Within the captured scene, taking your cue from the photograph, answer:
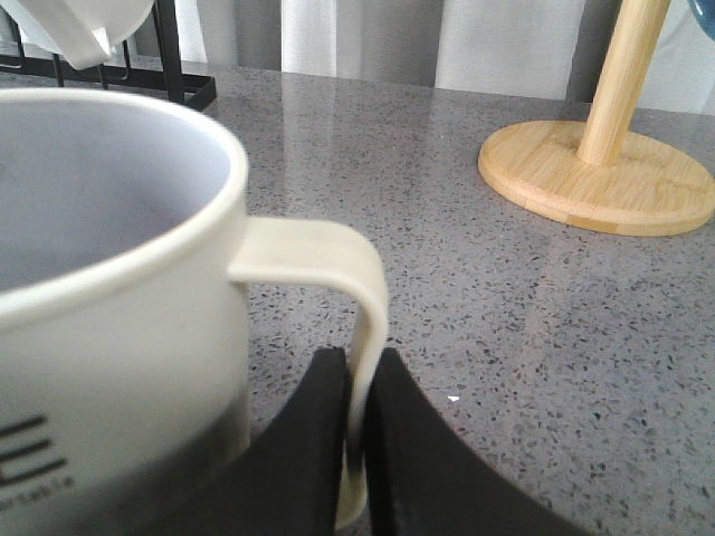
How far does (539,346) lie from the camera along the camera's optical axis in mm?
199

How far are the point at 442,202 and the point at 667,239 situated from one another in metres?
0.110

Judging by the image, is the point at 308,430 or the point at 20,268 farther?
the point at 20,268

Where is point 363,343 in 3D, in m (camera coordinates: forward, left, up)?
(0.093, 0.000, -0.015)

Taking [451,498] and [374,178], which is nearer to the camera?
[451,498]

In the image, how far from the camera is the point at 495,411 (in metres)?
0.173

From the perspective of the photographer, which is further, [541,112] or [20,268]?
[541,112]

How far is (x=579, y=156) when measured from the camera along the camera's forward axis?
0.316 metres

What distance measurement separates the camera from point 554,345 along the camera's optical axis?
0.656ft

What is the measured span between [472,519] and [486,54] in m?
0.443

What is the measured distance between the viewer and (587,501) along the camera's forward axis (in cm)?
14.9

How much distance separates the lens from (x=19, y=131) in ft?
0.353

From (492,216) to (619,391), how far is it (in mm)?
118

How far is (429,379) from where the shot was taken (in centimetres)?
18.3

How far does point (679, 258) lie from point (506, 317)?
10.2 centimetres

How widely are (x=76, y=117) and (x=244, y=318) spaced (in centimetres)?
5.4

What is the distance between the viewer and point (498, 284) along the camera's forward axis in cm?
23.0

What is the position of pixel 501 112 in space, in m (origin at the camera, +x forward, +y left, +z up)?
(0.413, -0.105, 0.109)

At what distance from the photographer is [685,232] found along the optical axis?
0.275m

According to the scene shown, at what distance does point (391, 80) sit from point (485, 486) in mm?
457

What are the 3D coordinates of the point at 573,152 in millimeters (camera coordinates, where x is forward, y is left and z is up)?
(324, -125, 61)

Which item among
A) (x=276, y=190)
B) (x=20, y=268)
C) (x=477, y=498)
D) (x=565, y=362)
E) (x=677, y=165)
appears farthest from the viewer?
(x=677, y=165)

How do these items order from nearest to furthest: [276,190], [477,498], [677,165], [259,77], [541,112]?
[477,498]
[276,190]
[677,165]
[541,112]
[259,77]
